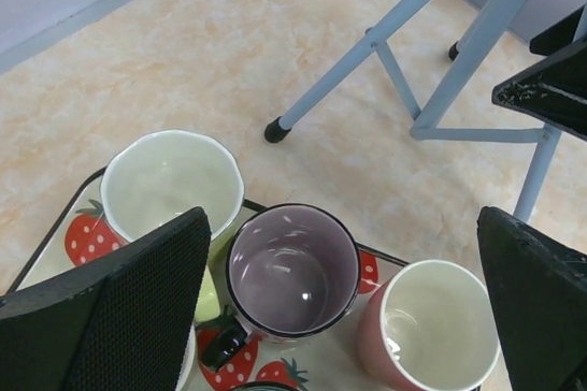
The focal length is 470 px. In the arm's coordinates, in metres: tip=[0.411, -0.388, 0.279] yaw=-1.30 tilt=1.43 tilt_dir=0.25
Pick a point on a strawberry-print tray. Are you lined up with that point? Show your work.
Strawberry-print tray: at (314, 365)
Spot straight below the gripper: (291, 328)
Error right in the picture ≈ 0.026 m
Error up in the picture ≈ -0.009 m
Picture right, in the arm's axes = (cos(yaw), sin(yaw)) = (cos(-1.30), sin(-1.30)) = (0.267, -0.964)
Picture up, in the arm's axes = (-sin(yaw), cos(yaw)) = (0.964, 0.267)
Move = error right × picture right + error up × picture up = 0.026 × (0.267, -0.964) + (-0.009) × (0.964, 0.267) = (-0.002, -0.027) m
Target = tip + move = (0.411, -0.388) + (-0.002, -0.027) = (0.409, -0.415) m
Length of the move = √((-0.002)² + (-0.027)²) = 0.027 m
Lined up (within 0.02 m)? 0.027 ≥ 0.02, so no
